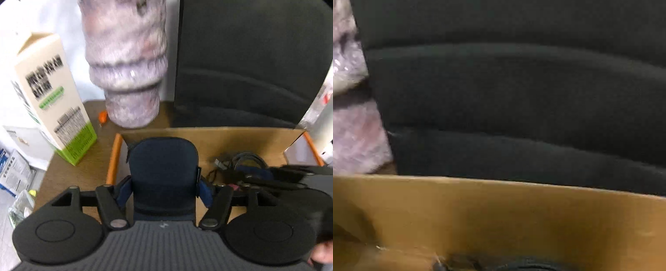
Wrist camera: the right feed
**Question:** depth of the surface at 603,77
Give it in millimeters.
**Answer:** 156 millimeters

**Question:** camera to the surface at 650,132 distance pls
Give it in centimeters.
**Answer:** 16.2 centimeters

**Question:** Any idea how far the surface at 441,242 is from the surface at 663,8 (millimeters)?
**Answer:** 179 millimeters

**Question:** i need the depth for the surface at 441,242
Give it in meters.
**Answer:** 0.191 meters

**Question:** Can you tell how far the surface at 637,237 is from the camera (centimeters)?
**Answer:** 15.7 centimeters

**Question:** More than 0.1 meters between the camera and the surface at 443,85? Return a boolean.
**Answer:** true

